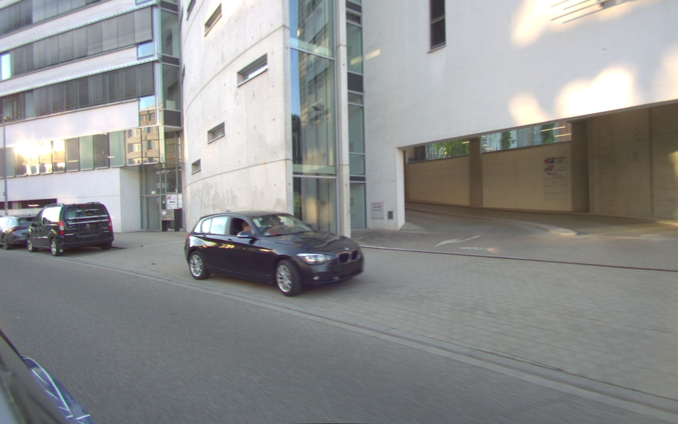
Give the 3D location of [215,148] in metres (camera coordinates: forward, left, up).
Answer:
(14.65, 4.92, 2.51)

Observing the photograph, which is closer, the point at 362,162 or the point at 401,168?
the point at 401,168

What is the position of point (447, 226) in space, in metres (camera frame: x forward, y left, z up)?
(15.13, -4.89, -0.64)

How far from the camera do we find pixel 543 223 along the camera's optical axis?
1314 centimetres

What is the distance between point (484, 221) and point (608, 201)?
17.3 ft

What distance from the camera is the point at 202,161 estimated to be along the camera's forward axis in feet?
53.2

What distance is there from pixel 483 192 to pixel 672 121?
32.5 feet

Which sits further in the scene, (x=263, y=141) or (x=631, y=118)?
(x=631, y=118)

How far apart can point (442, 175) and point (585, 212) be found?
900 centimetres

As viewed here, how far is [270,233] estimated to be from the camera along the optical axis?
7.44m

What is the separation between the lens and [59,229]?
39.5ft

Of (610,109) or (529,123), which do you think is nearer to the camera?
(610,109)

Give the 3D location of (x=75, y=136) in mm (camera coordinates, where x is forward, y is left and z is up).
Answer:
(23253, 17068, 4744)

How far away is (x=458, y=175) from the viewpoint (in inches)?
905

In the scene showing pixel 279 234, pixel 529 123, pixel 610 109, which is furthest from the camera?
pixel 529 123

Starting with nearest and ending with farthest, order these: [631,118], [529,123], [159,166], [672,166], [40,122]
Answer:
[529,123] < [672,166] < [631,118] < [159,166] < [40,122]

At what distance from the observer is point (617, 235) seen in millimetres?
10088

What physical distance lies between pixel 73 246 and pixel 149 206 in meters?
12.4

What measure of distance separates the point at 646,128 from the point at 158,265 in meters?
17.8

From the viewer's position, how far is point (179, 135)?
23.0 meters

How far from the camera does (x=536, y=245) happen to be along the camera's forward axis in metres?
9.62

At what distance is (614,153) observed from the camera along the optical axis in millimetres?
14981

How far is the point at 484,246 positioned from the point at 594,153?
1003cm
